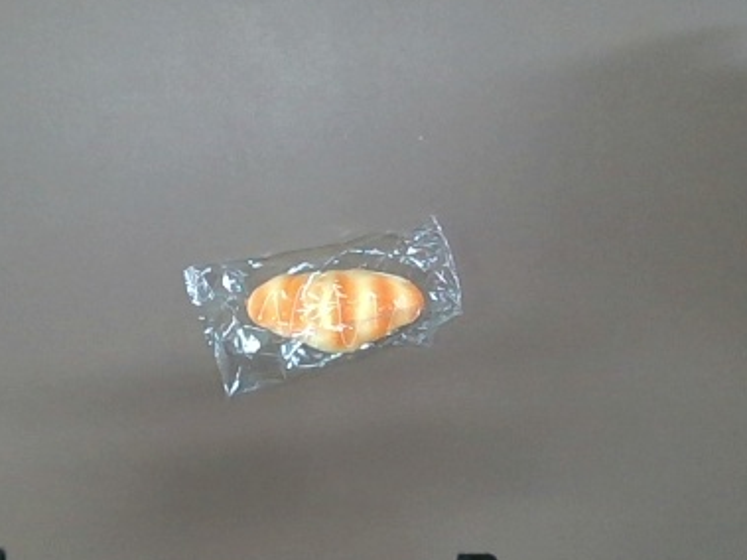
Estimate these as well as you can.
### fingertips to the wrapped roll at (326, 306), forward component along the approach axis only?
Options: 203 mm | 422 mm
422 mm

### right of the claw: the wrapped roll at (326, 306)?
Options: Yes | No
Yes

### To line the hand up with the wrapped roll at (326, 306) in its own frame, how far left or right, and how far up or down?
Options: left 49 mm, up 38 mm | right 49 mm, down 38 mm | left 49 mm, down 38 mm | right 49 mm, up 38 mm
right 49 mm, down 38 mm

